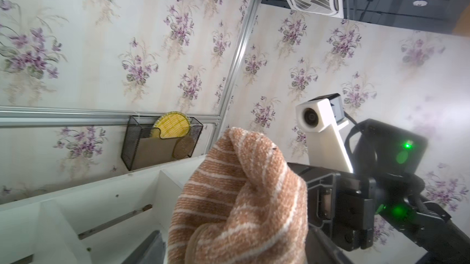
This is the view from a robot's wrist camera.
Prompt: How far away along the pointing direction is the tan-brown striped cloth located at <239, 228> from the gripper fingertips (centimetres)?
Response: 0.9 cm.

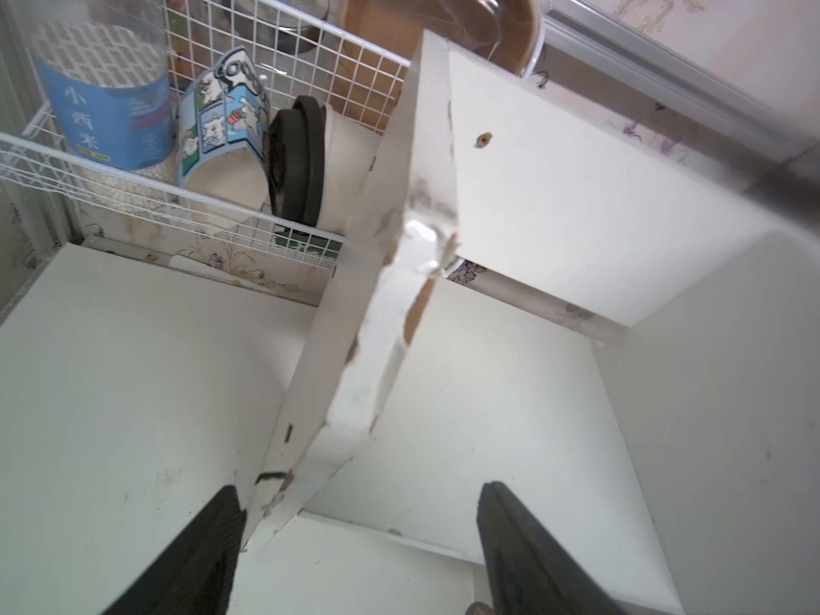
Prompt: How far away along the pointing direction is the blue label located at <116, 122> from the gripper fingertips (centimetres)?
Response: 14.0 cm.

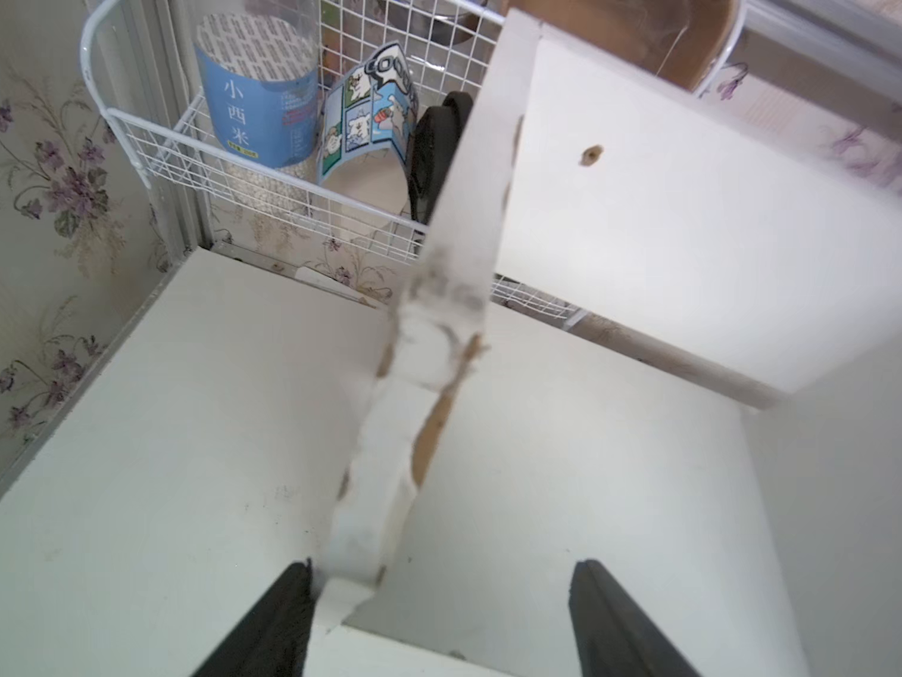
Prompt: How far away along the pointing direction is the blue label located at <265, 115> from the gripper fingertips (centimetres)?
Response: 17.5 cm.

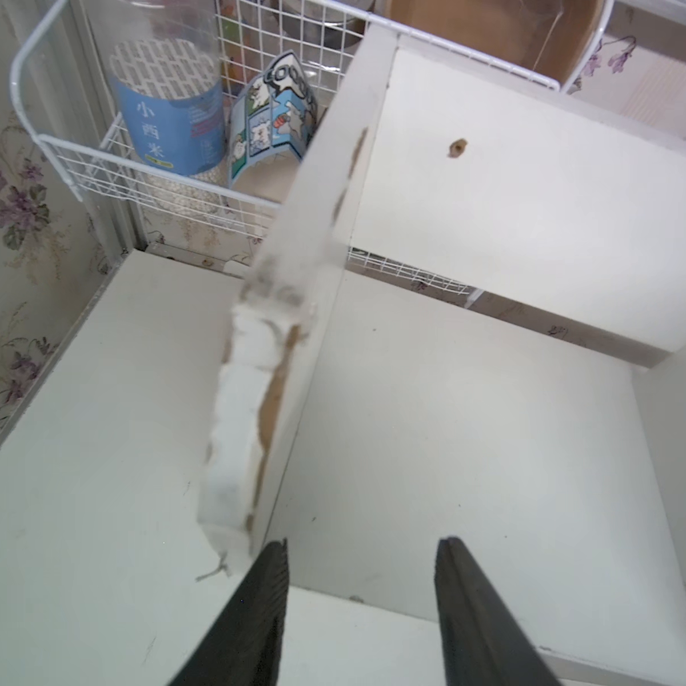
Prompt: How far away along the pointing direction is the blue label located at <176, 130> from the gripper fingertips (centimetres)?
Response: 18.6 cm.

